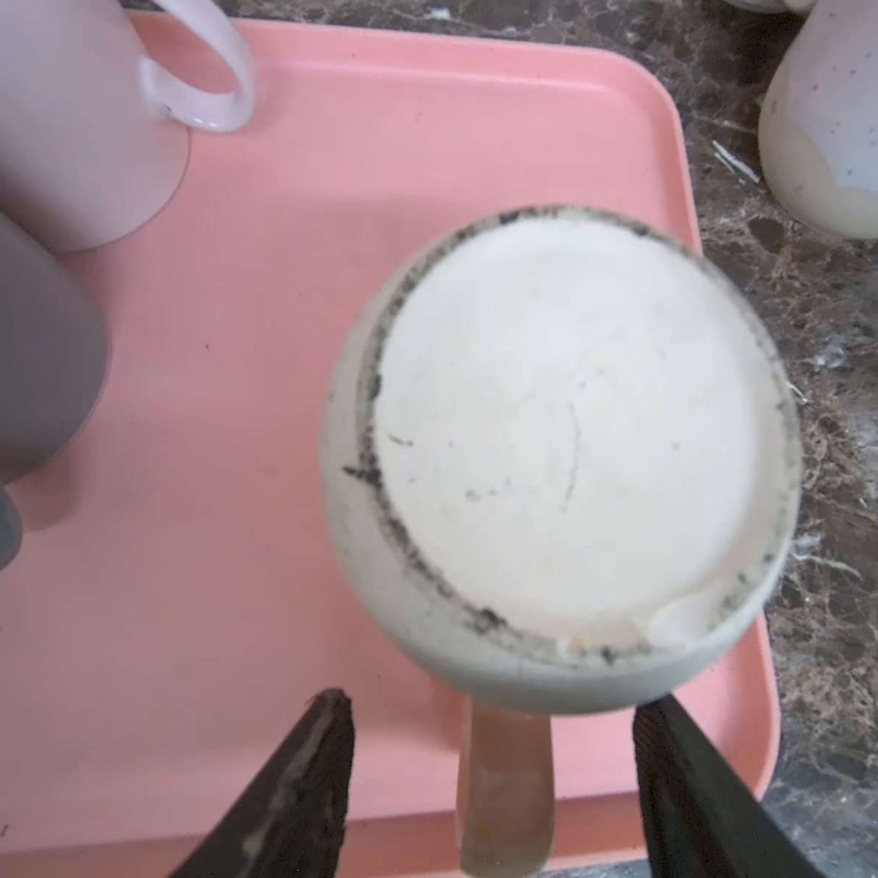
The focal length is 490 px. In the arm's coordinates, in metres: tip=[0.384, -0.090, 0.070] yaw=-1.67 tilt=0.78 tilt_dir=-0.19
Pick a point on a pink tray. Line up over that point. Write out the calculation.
Pink tray: at (72, 705)
Going straight down, the gripper lands at: (471, 681)
Gap right in the image ~ -0.112 m
Gap up in the image ~ -0.004 m
Image right, in the arm's axes = (cos(yaw), sin(yaw)) = (cos(-1.67), sin(-1.67)) = (-0.099, -0.995)
Image up, in the arm's axes = (-sin(yaw), cos(yaw)) = (0.995, -0.099)
Move = gap right * image right + gap up * image up = -0.112 * (-0.099, -0.995) + (-0.004) * (0.995, -0.099) = (0.007, 0.112) m
Goal = tip + move = (0.384, -0.090) + (0.007, 0.112) = (0.391, 0.022) m
Length of the move = sqrt(0.007**2 + 0.112**2) = 0.112 m
Already lined up (within 0.02 m)? 0.112 >= 0.02, so no
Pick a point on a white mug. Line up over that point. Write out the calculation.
White mug: at (28, 93)
Going straight down, the gripper lands at: (471, 681)
Gap right in the image ~ -0.123 m
Gap up in the image ~ 0.143 m
Image right, in the arm's axes = (cos(yaw), sin(yaw)) = (cos(-1.67), sin(-1.67)) = (-0.099, -0.995)
Image up, in the arm's axes = (-sin(yaw), cos(yaw)) = (0.995, -0.099)
Move = gap right * image right + gap up * image up = -0.123 * (-0.099, -0.995) + 0.143 * (0.995, -0.099) = (0.154, 0.108) m
Goal = tip + move = (0.384, -0.090) + (0.154, 0.108) = (0.538, 0.018) m
Length of the move = sqrt(0.154**2 + 0.108**2) = 0.188 m
Already lined up (within 0.02 m)? 0.188 >= 0.02, so no
